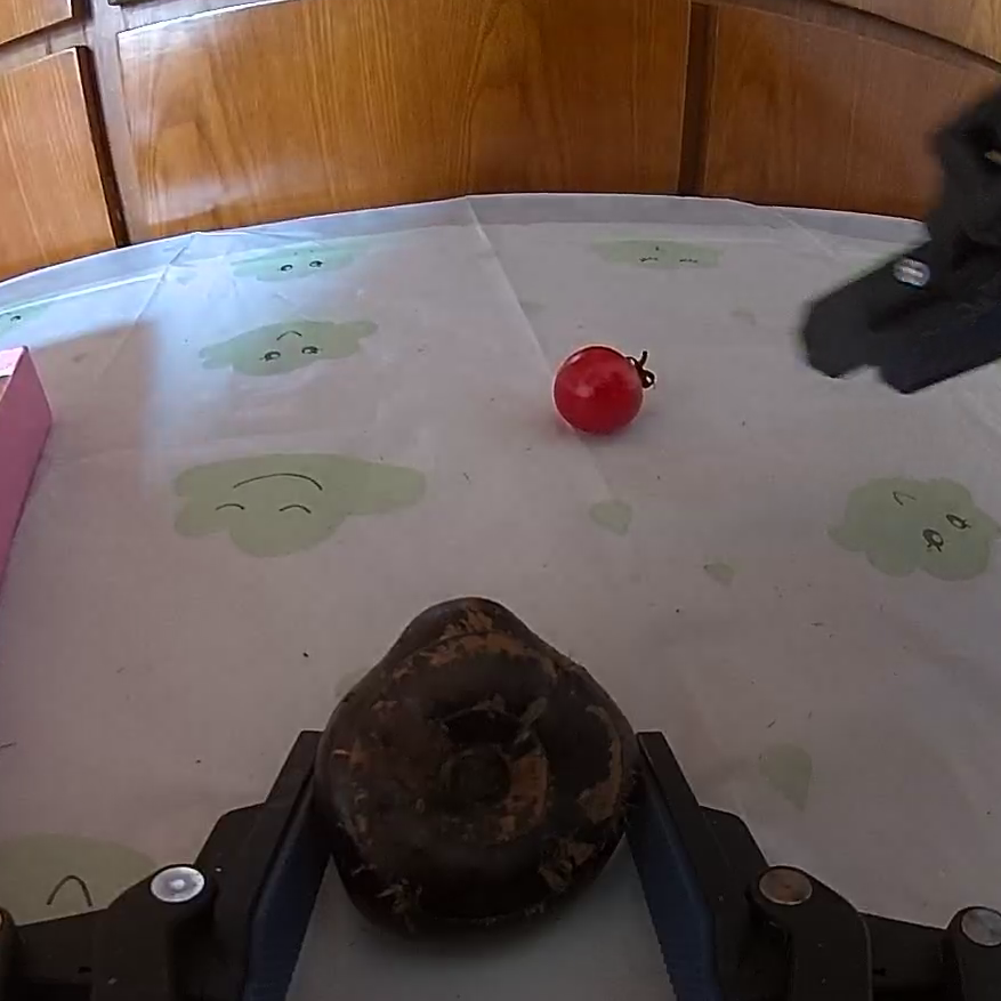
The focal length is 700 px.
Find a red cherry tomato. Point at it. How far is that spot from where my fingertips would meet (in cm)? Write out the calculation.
Where the fingertips would meet: pixel (477, 747), depth ≈ 13.1 cm
Red cherry tomato: pixel (600, 386), depth ≈ 19.0 cm
Forward = object depth - fingertip depth = 19.0 - 13.1 = 5.9 cm
Right of the fingertips ≈ 3.4 cm
Down from the fingertips ≈ -8.5 cm
Distance = sqrt(forward^2 + right^2 + down^2) = sqrt(5.9^2 + 3.4^2 + (-8.5)^2) = 10.9 cm
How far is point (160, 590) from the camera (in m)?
0.155
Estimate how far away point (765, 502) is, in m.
0.178
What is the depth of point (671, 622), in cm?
14.8
